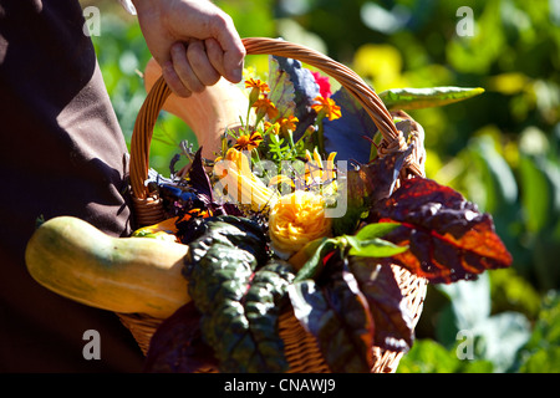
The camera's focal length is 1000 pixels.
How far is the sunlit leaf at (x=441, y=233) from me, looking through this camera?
Around 108.4 cm.
